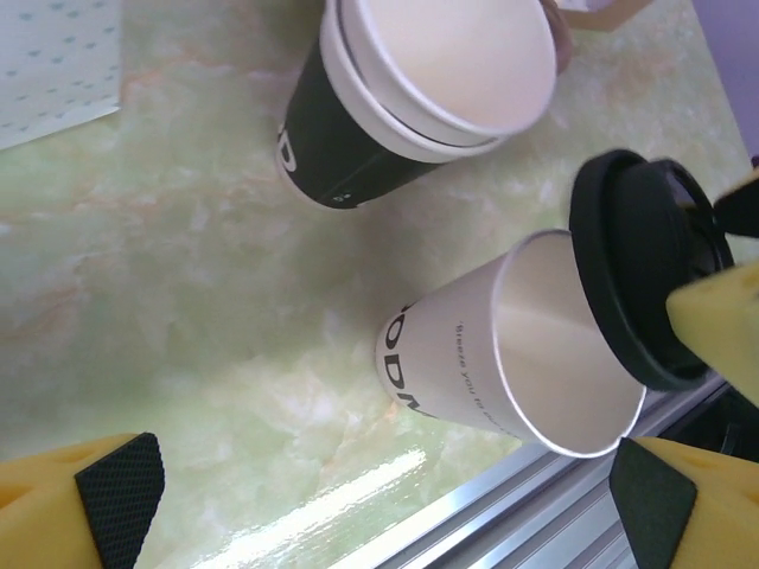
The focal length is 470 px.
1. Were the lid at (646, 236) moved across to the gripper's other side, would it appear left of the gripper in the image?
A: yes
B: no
A
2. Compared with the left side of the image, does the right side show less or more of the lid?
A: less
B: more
B
